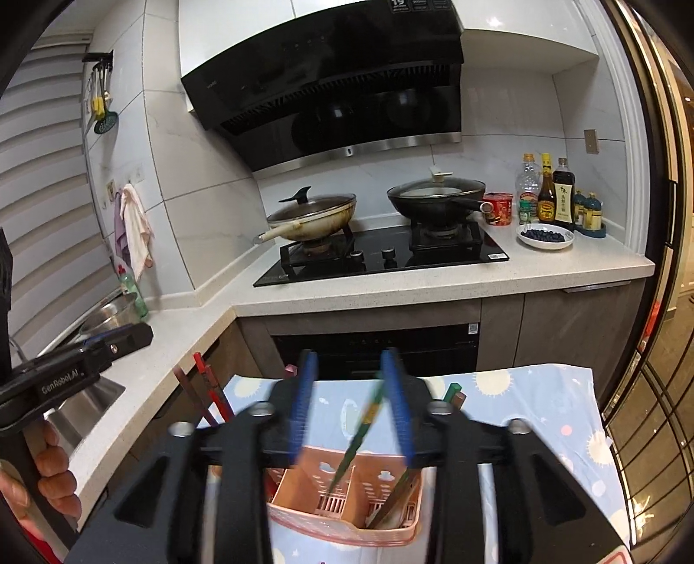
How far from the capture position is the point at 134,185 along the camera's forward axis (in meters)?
0.613

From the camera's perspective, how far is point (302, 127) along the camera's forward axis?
0.869 metres

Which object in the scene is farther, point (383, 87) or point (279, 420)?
point (383, 87)

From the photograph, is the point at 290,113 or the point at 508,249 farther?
the point at 290,113

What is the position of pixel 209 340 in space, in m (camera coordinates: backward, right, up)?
(-0.624, -0.362, -0.126)

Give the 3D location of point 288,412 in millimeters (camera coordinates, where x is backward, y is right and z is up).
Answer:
(-80, -20, -40)

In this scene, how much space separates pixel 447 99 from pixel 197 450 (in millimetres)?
1036

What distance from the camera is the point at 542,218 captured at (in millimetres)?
785

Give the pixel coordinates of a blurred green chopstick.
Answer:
[358, 434]

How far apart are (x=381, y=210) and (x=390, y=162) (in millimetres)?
210

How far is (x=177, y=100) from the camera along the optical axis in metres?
0.605

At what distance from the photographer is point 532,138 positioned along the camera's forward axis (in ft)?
2.639

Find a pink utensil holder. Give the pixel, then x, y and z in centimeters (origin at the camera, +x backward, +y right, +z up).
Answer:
(347, 499), at (-18.2, -0.1, -18.0)

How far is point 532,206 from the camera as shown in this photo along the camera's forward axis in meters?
0.814

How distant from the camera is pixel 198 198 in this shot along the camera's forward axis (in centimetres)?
77.4

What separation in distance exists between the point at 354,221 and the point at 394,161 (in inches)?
12.22

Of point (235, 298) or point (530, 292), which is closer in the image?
point (530, 292)

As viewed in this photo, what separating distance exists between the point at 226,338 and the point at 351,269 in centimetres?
40.9

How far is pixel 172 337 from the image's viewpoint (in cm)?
62.0

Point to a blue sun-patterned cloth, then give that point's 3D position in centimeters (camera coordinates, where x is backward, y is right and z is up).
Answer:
[521,391], at (-34.4, 27.5, -15.9)
